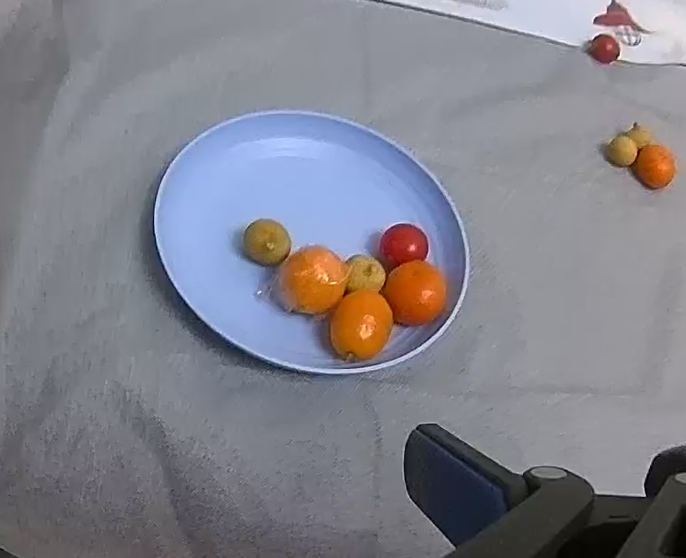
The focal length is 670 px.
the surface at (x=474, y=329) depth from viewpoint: 41.5 centimetres
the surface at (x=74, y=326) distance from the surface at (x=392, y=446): 18.9 centimetres
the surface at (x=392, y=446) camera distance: 35.9 centimetres
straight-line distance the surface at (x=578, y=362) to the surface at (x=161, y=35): 40.0 centimetres
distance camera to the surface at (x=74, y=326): 34.9 centimetres
